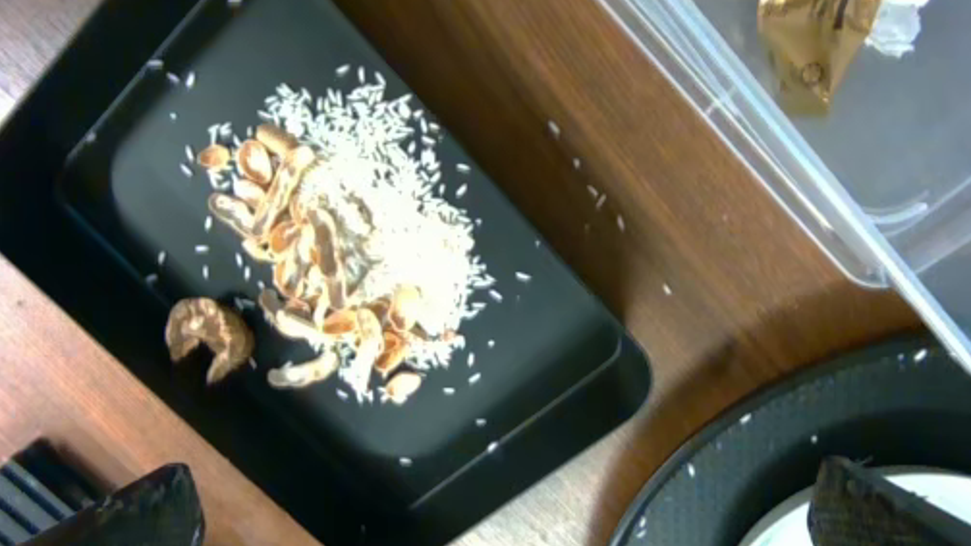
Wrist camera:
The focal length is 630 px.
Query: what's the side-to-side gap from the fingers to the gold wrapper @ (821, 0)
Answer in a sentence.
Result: In the left-right direction, the gold wrapper @ (821, 0) is displaced from the claw by 113 millimetres right.
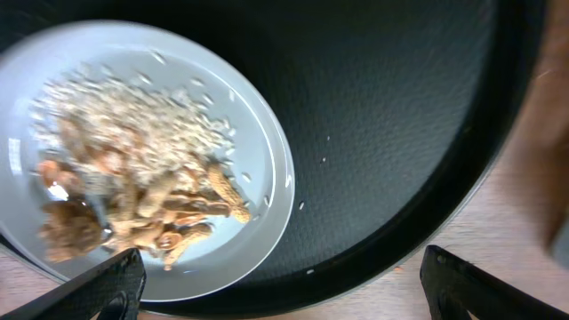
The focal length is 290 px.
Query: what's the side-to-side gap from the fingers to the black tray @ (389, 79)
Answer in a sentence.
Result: In the left-right direction, the black tray @ (389, 79) is displaced from the claw by 66 millimetres right.
